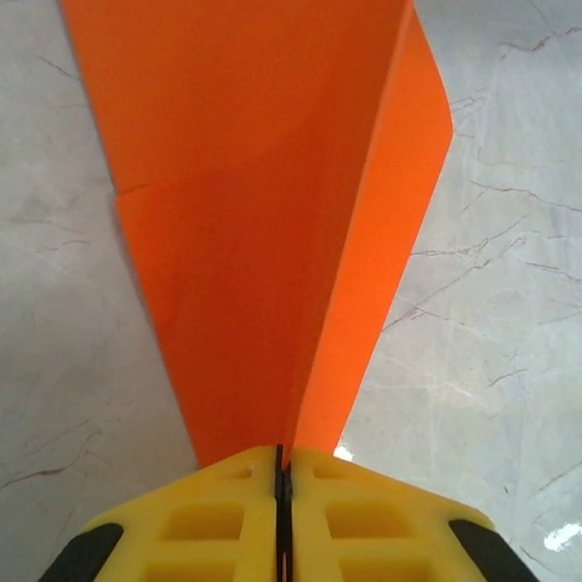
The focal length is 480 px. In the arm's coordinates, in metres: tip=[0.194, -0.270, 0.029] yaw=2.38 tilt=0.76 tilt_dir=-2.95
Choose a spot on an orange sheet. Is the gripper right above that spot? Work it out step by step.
Orange sheet: pixel (277, 132)
Spot straight below the gripper: (252, 460)
Offset right in the image ≈ 0.007 m
Offset up in the image ≈ 0.077 m
Image right, in the arm's axes = (cos(yaw), sin(yaw)) = (cos(2.38), sin(2.38)) = (-0.724, 0.690)
Image up, in the arm's axes = (-sin(yaw), cos(yaw)) = (-0.690, -0.724)
Move = offset right · image right + offset up · image up = 0.007 · (-0.724, 0.690) + 0.077 · (-0.690, -0.724) = (-0.058, -0.051) m
New position = tip + move = (0.194, -0.270) + (-0.058, -0.051) = (0.136, -0.321) m
Length of the move = √((-0.058)² + (-0.051)²) = 0.077 m
Lined up (within 0.02 m)? 0.077 ≥ 0.02, so no
